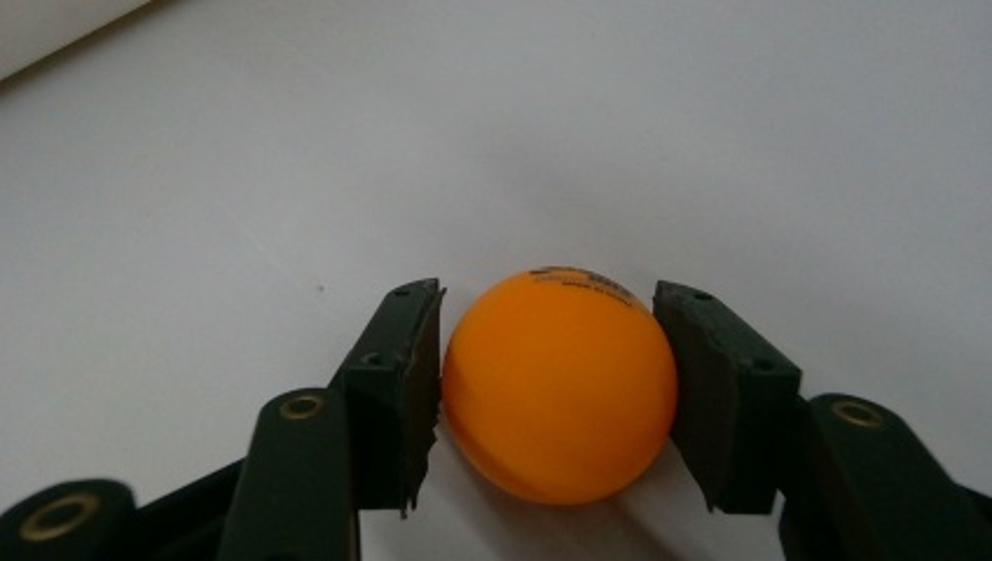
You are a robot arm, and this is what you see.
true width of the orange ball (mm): 34
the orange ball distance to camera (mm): 70
